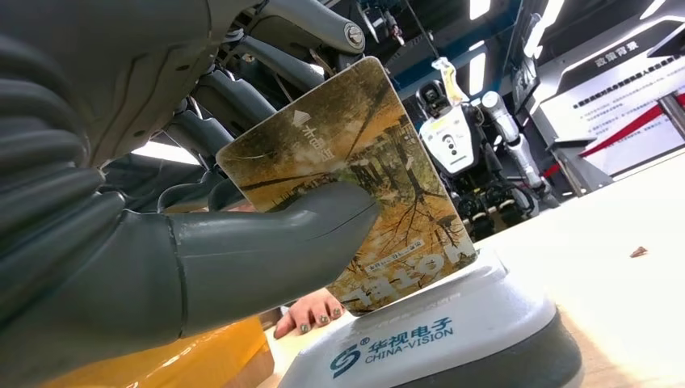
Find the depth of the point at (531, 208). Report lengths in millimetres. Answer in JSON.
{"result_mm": 1827}

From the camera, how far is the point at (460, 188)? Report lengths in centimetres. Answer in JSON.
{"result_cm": 198.8}

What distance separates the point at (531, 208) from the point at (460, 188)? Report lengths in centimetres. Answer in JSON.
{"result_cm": 38.2}

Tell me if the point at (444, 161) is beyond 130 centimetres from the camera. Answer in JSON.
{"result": true}

